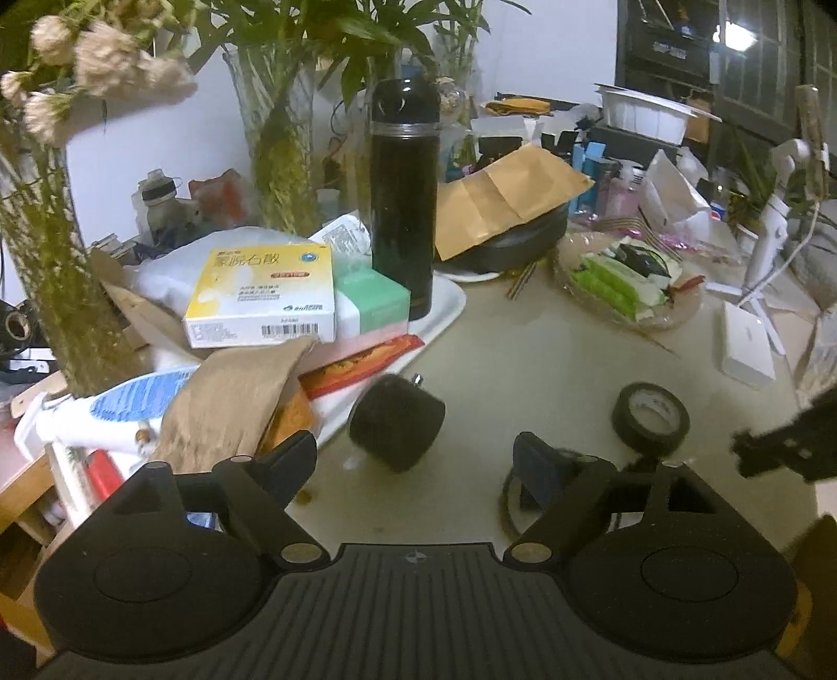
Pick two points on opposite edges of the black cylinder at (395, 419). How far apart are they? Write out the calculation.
True span ≈ 5.8 cm
Endpoints: (371, 455), (420, 384)
Span in pixels = sqrt((420 - 371)^2 + (455 - 384)^2) = 86 px
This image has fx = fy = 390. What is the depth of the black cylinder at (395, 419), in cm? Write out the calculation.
Distance from the camera = focal length * true span / span in pixels = 390 * 5.8 / 86 = 26.3 cm
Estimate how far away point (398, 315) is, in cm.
35.5
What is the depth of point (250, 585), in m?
0.049
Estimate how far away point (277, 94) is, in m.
0.311
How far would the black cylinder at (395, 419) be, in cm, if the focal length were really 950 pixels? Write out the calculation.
Distance from the camera = focal length * true span / span in pixels = 950 * 5.8 / 86 = 64.1 cm
